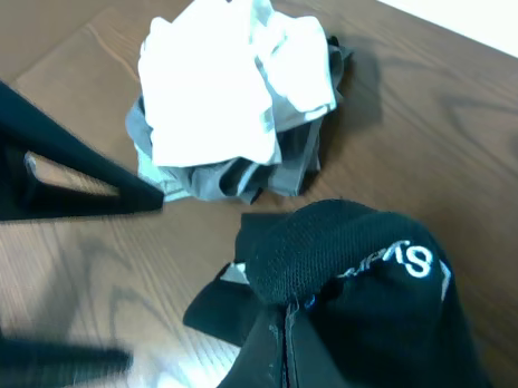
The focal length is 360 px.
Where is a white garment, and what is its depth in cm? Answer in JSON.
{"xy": [234, 70], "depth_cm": 39.0}
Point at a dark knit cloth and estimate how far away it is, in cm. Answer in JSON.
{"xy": [344, 322], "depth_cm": 9.7}
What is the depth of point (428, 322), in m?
0.100
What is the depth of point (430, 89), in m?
0.461
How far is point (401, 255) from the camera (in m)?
0.099
